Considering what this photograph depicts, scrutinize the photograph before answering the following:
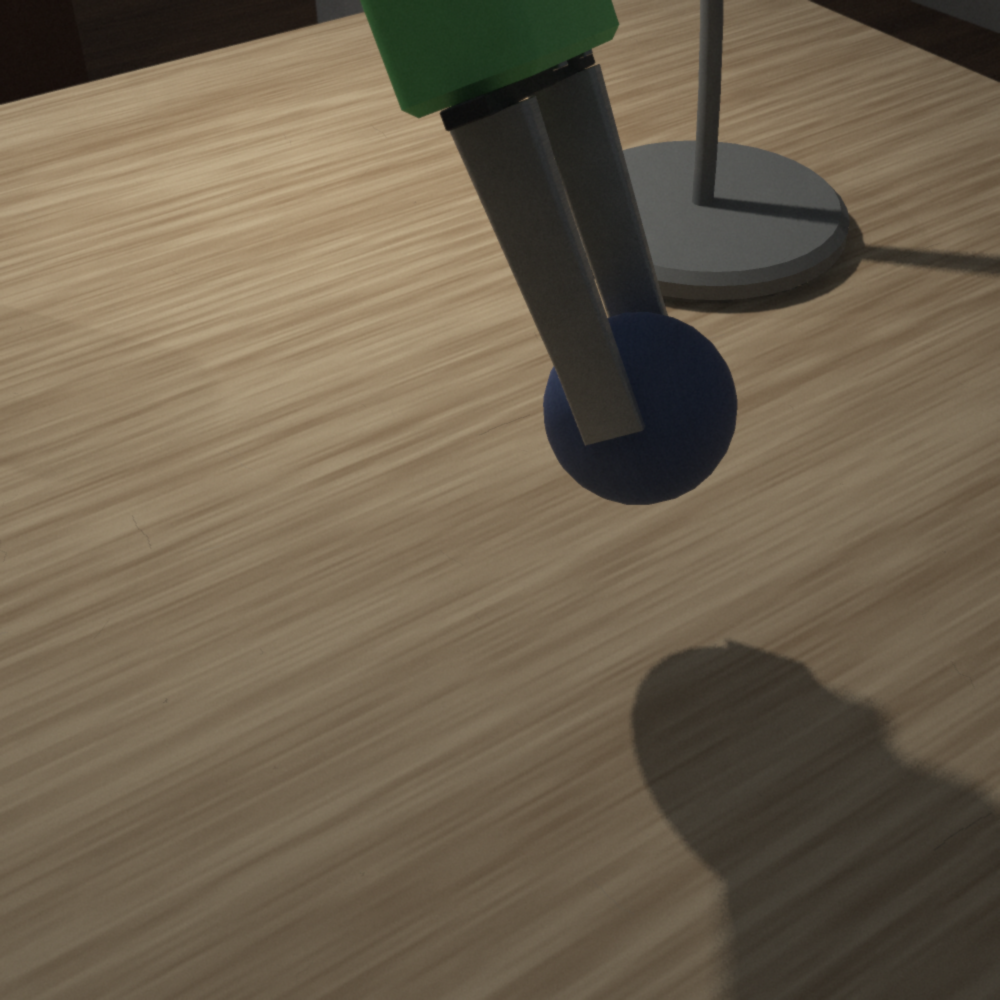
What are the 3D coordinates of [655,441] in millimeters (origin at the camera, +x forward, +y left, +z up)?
(449, -50, 19)

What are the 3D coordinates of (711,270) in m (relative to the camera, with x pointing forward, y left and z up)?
(0.679, -0.104, 0.112)

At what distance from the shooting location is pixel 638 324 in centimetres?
46.0

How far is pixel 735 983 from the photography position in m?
0.407

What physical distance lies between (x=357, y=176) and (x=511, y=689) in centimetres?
40.4

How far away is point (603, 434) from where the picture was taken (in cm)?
44.6

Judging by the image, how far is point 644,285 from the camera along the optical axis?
0.497m

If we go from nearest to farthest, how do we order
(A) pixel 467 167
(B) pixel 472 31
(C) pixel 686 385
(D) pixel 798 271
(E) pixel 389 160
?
(B) pixel 472 31 < (A) pixel 467 167 < (C) pixel 686 385 < (D) pixel 798 271 < (E) pixel 389 160

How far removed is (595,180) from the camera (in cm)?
49.0

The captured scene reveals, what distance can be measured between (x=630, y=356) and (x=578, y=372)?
0.074ft

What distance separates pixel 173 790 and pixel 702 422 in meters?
0.214

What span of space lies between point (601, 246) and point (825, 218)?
26.2 centimetres

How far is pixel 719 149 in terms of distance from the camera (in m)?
0.778

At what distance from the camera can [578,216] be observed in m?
0.496

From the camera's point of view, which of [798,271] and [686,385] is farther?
[798,271]

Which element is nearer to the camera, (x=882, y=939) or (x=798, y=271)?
(x=882, y=939)

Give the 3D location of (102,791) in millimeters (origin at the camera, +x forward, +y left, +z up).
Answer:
(464, 133, -98)

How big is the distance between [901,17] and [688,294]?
2.309 metres

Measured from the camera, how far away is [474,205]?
2.525ft

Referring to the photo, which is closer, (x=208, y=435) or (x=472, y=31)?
(x=472, y=31)

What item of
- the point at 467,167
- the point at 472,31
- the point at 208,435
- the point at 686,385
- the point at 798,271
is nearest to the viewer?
the point at 472,31

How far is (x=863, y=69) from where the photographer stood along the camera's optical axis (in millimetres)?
902

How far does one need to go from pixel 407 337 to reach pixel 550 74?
0.779 feet
